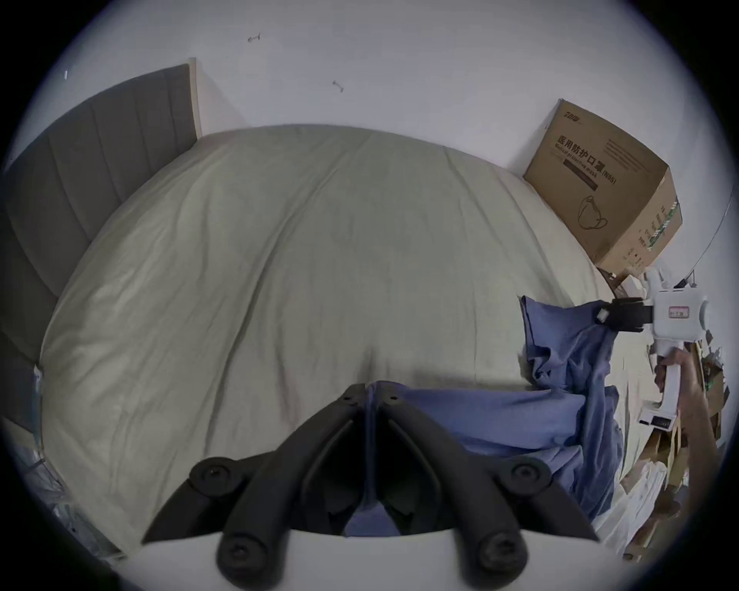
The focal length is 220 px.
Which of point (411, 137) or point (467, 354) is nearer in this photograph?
point (467, 354)

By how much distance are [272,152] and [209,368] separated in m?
0.522

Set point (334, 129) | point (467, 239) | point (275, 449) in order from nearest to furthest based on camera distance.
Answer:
point (275, 449), point (467, 239), point (334, 129)

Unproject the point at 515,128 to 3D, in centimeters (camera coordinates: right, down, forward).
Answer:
(63.0, -72.8, 61.8)

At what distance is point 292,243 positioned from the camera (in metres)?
0.271

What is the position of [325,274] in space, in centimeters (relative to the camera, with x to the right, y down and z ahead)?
(-5.2, -2.5, 25.1)

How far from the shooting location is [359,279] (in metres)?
0.256

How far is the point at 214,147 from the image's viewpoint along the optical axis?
473mm

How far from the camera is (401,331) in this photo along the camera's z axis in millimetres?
228

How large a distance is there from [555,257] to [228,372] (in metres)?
0.645

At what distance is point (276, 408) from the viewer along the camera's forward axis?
163 millimetres

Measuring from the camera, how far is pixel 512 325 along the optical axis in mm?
258

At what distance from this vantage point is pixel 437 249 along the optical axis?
0.312 meters

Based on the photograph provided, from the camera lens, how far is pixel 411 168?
1.586 feet

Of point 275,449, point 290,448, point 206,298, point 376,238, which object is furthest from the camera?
point 376,238

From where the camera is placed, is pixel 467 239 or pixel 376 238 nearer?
pixel 376 238

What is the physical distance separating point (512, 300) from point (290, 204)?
0.376 m

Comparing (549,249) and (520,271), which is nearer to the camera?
(520,271)

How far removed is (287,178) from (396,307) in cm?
33.0

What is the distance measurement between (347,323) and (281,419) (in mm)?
113

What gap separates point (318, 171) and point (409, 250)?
10.61 inches

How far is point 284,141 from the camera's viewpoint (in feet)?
1.658

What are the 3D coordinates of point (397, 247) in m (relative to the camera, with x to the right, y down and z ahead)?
(0.038, -0.068, 0.298)
